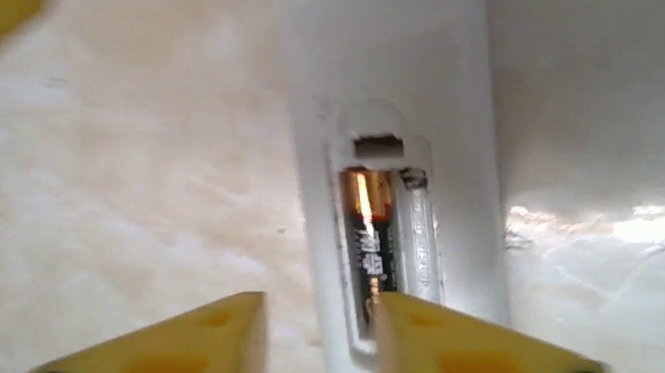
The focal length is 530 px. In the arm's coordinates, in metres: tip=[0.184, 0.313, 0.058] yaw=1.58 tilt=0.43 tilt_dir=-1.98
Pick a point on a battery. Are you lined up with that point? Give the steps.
Battery: at (367, 190)
Spot straight below the gripper: (379, 229)
Gap right in the image ≈ -0.003 m
Gap up in the image ≈ 0.010 m
Image right, in the arm's axes = (cos(yaw), sin(yaw)) = (cos(1.58), sin(1.58)) = (-0.009, 1.000)
Image up, in the arm's axes = (-sin(yaw), cos(yaw)) = (-1.000, -0.009)
Move = gap right × image right + gap up × image up = -0.003 × (-0.009, 1.000) + 0.010 × (-1.000, -0.009) = (-0.010, -0.003) m
New position = tip + move = (0.184, 0.313) + (-0.010, -0.003) = (0.174, 0.310) m
Distance to move = √((-0.010)² + (-0.003)²) = 0.010 m
Lined up (within 0.02 m)? 0.010 < 0.02, so yes
